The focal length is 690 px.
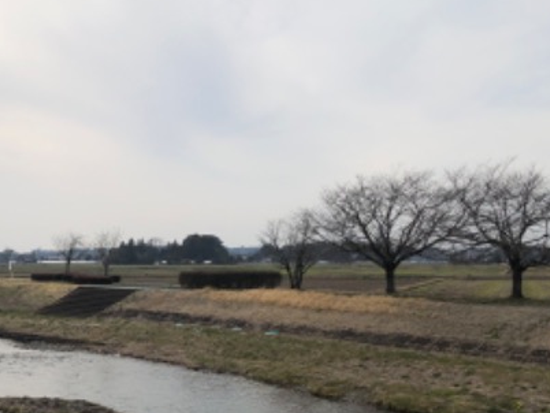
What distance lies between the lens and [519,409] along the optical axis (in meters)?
22.3

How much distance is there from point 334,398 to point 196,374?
8.22 metres

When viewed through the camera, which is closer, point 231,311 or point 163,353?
point 163,353

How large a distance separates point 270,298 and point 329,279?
25106 millimetres

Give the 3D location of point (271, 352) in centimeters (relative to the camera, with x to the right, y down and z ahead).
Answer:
(-18, 742, 3454)

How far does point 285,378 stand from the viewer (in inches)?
1152

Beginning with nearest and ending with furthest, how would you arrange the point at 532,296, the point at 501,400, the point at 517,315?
the point at 501,400 → the point at 517,315 → the point at 532,296

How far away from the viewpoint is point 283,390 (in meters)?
27.9

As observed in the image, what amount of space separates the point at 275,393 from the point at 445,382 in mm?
6468

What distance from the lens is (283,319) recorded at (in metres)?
41.0

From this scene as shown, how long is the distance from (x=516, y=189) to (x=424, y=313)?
1394cm

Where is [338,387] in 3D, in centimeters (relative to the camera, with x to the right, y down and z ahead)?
(250, 723, 2722)

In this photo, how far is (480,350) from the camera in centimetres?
3100

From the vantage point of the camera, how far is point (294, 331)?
3915 cm

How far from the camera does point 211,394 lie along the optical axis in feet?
88.0

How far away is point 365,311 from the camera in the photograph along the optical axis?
126ft

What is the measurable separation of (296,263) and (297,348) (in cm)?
2368

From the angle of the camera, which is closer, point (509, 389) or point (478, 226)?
point (509, 389)

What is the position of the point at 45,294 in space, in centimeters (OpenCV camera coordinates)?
(-2001, 771, 5781)

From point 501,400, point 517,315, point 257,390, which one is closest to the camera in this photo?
point 501,400

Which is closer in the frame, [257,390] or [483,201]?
[257,390]

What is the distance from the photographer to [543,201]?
1772 inches

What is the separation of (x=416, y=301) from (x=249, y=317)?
1041cm
